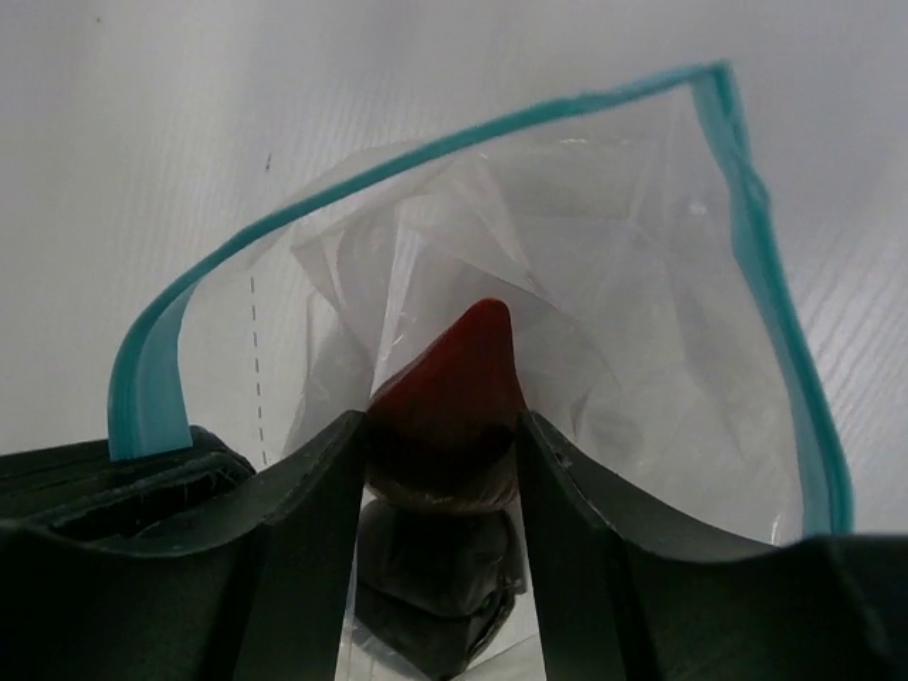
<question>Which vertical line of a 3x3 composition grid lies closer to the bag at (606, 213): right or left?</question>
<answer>right</answer>
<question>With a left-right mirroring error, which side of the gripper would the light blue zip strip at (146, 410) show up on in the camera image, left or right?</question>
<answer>right</answer>
